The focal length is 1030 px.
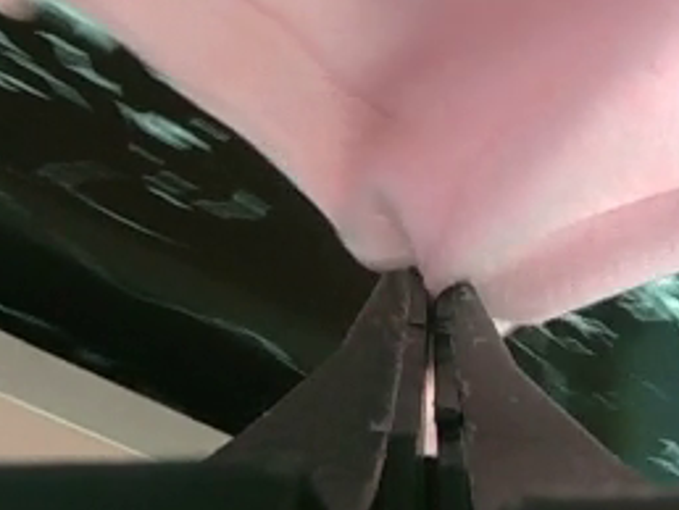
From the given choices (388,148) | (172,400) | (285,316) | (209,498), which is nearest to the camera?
(209,498)

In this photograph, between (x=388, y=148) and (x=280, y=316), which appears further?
(x=280, y=316)

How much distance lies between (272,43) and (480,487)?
137 millimetres

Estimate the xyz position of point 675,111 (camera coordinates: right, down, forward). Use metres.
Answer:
(0.052, -0.022, 0.155)

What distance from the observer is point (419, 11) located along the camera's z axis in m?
0.185

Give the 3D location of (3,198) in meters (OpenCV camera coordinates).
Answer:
(-0.077, -0.014, 0.246)

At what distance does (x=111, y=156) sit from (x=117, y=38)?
3.3cm

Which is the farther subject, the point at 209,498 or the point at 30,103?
the point at 30,103

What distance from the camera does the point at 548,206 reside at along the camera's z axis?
15.8 centimetres

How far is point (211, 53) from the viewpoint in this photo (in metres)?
0.202

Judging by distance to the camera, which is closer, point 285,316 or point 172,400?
point 285,316

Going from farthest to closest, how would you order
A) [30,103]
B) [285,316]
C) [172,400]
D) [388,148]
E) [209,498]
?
[172,400], [285,316], [30,103], [388,148], [209,498]

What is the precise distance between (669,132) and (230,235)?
114 millimetres

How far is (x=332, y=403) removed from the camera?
97 millimetres

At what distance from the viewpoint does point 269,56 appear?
0.200 meters

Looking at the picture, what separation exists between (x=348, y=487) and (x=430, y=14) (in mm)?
126

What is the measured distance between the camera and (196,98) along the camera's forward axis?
212 mm

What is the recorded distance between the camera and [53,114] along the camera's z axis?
0.223 m

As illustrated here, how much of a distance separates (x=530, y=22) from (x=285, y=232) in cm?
8.4

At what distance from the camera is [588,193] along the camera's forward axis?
15.8cm

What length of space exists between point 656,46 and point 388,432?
0.091m

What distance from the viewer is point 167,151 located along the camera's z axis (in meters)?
0.224

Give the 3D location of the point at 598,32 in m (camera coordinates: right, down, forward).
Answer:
(0.042, -0.036, 0.160)
